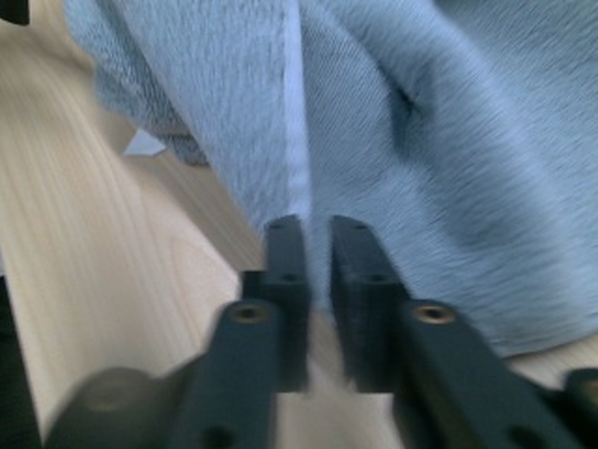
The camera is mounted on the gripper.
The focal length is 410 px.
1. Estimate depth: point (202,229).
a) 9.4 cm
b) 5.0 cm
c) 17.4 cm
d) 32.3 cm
c)
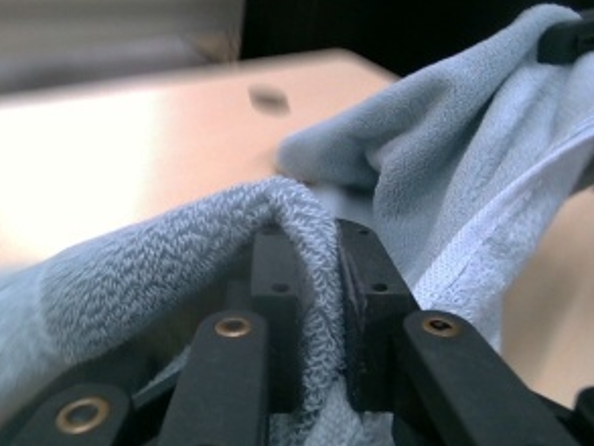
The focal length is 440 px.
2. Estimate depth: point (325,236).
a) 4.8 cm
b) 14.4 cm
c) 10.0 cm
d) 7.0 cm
c)
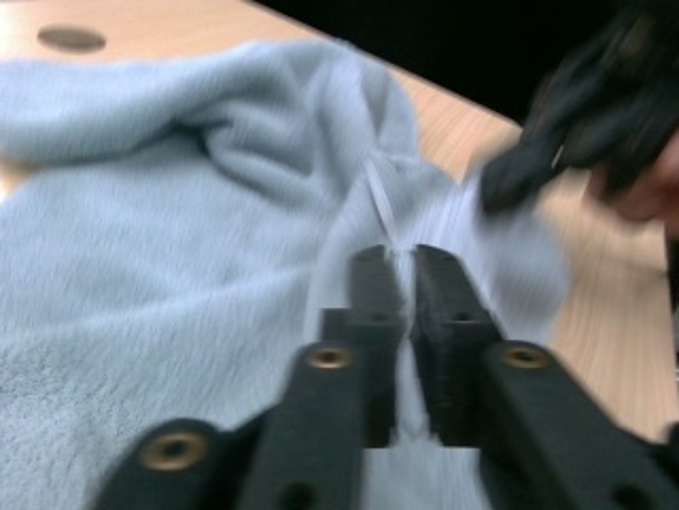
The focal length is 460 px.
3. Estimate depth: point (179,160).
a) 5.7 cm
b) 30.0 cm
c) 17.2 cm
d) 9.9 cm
b)
